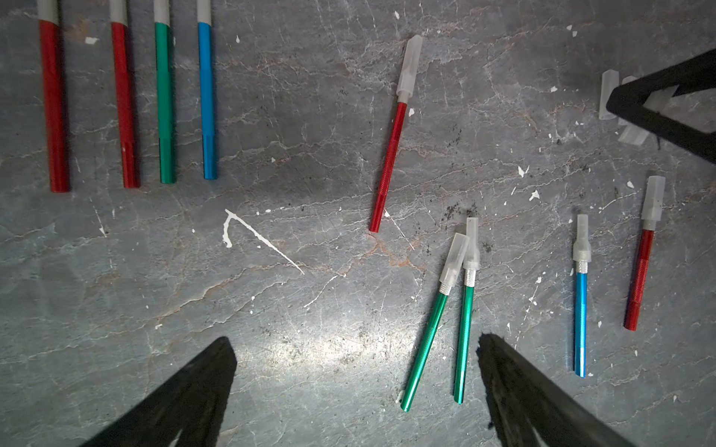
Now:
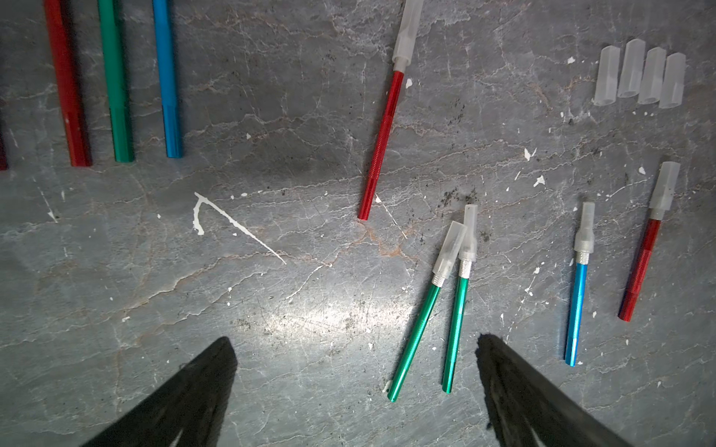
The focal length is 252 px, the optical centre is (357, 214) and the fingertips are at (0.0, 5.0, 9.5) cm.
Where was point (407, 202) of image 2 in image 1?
[413, 216]
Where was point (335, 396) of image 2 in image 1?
[349, 406]
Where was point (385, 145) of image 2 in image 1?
[392, 165]
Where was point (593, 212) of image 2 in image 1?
[587, 223]
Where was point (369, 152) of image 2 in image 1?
[378, 172]
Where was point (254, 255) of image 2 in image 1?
[276, 266]
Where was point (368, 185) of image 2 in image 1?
[378, 201]
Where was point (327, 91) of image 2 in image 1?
[340, 120]
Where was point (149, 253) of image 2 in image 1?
[183, 264]
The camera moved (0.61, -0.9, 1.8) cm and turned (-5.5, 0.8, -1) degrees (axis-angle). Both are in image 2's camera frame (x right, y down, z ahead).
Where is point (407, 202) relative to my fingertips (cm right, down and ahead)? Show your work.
Same point in image 1: (413, 216)
Lens distortion: small
Corrected for the turn = (413, 216) rotated by (5.5, -0.8, 1) degrees = (410, 193)
Disparity in y = 193 - 202 = -9 px, too small to triangulate
Estimated depth ~ 18.4 cm
Right of the camera = (x - centre x) * depth / focal length = (407 - 357) * 18.4 / 252 = 3.7 cm
Down from the camera = (y - centre y) * depth / focal length = (202 - 214) * 18.4 / 252 = -0.9 cm
From the fingertips = (right, down, depth) - fingertips = (3.7, -0.9, 18.4) - (0.0, 5.0, 9.5) = (3.7, -5.9, 8.9) cm
Between the fingers? no
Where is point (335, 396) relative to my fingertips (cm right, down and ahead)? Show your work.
Same point in image 1: (349, 406)
Lens distortion: small
Corrected for the turn = (349, 406) rotated by (5.5, -0.8, 1) degrees = (343, 370)
Disparity in y = 370 - 396 = -26 px
Pixels from centre = 370 - 214 = 156 px
Depth = (focal length * move down - pixels from centre * move ahead) / disparity = (252 * (-0.9) - 156 * 1.8) / (-26) = (-226.8 - 280.8) / (-26) = -507.6 / (-26) = 19.5 cm
Right of the camera ~ -1.7 cm
Down from the camera ~ 13.3 cm
From the fingertips = (right, down, depth) - fingertips = (-1.7, 13.3, 19.5) - (0.0, 5.0, 9.5) = (-1.7, 8.3, 10.0) cm
Between the fingers? no
